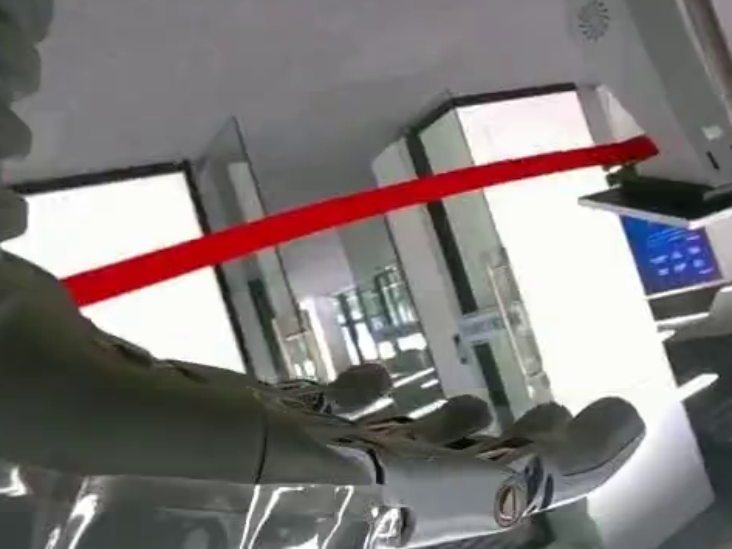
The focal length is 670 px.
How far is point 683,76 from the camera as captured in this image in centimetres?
143.4

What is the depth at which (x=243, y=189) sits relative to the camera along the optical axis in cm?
322.2

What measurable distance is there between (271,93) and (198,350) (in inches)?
52.75

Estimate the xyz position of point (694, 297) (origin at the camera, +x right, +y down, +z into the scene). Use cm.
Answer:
(449.3, 33.1, 860.5)

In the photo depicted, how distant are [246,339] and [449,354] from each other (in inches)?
56.06

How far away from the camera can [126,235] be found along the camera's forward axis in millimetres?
3253

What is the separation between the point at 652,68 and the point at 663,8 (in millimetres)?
194

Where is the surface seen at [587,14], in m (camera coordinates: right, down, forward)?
(0.535, -0.633, 1.532)

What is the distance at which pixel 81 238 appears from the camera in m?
3.162

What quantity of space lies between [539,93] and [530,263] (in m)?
1.119

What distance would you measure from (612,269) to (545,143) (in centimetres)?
87.9

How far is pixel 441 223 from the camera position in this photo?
4158mm

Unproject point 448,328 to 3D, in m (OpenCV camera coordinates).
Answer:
(0.548, 0.353, 4.377)

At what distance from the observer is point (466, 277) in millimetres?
4060

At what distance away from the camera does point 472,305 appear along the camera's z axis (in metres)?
4.068

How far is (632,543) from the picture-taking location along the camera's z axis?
359.4cm

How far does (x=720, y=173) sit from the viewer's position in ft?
4.518
